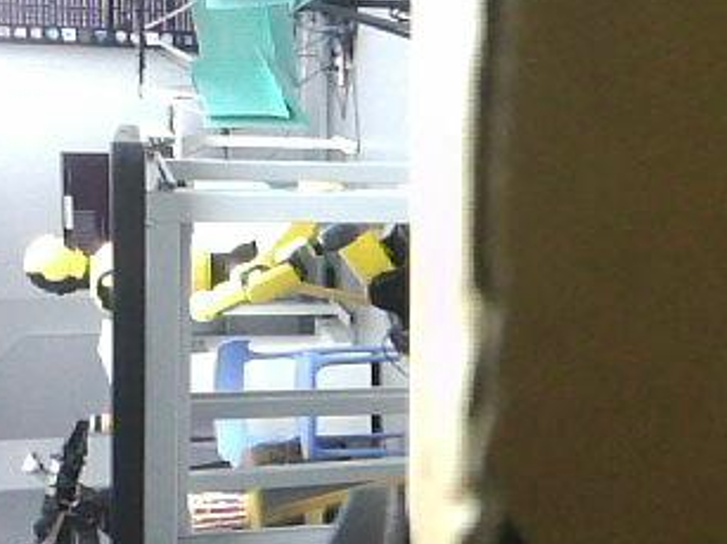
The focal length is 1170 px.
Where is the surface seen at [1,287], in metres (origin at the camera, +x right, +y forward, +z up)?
(-1.359, 4.486, -0.058)

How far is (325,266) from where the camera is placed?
11.283 feet

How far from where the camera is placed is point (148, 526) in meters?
1.610

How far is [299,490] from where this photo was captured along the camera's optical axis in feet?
8.919

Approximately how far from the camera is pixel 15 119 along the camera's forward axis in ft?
14.157

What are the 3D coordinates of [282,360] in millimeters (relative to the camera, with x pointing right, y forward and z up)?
(-241, 3528, -267)

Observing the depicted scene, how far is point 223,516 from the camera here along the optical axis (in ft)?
8.888

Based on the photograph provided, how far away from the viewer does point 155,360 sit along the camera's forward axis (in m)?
1.582

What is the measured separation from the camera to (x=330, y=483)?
2.638 m

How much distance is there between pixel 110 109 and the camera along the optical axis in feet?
14.225

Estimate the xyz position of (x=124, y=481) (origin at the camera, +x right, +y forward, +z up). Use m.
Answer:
(-0.318, 1.585, -0.280)

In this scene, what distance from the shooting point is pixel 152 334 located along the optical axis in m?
1.577
